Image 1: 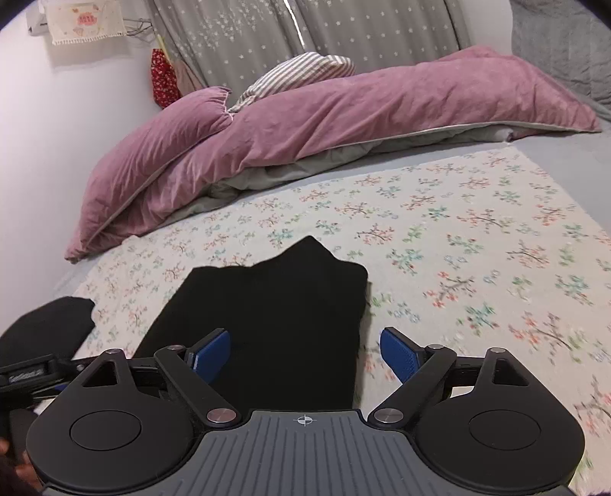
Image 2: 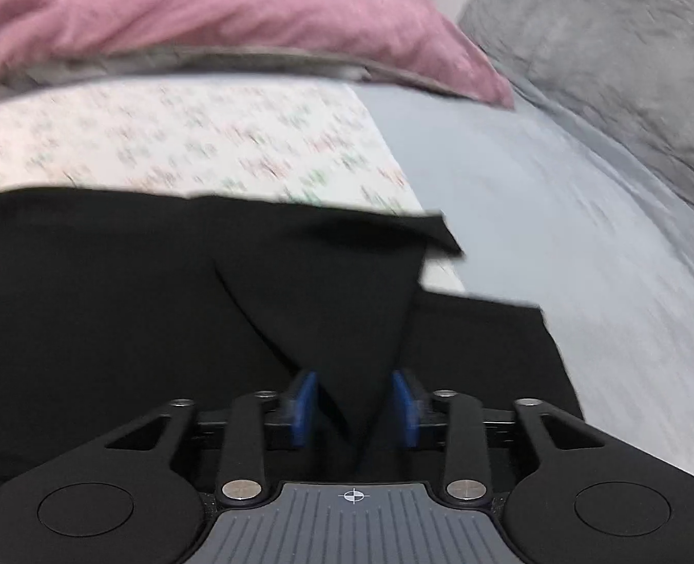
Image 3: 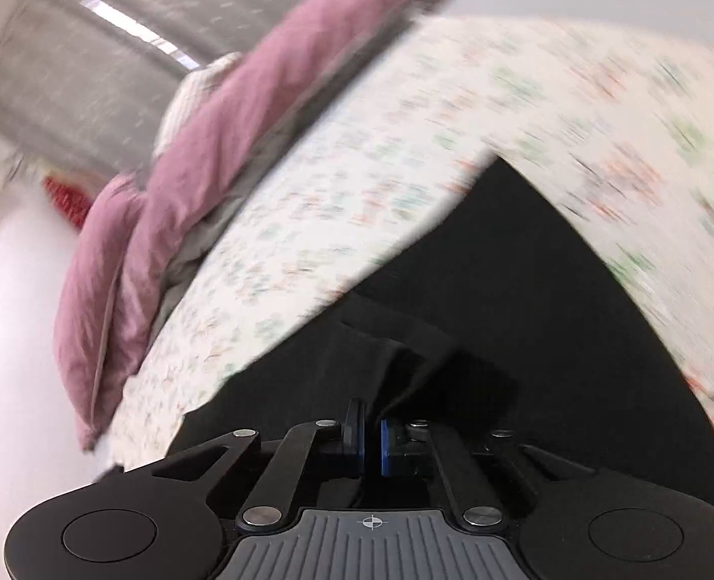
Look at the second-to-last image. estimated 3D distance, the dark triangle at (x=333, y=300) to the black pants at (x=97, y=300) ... 13.4 centimetres
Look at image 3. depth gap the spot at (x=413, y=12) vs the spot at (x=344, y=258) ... 22.6 centimetres
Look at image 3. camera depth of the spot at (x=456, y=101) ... 28.2 centimetres
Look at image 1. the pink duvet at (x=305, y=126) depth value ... 57.8 centimetres
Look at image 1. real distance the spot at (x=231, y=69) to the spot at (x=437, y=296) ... 223.1 centimetres
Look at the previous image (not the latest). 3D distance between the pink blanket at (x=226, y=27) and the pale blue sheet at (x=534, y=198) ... 58.8 centimetres
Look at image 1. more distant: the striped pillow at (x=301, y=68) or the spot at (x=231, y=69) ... the spot at (x=231, y=69)
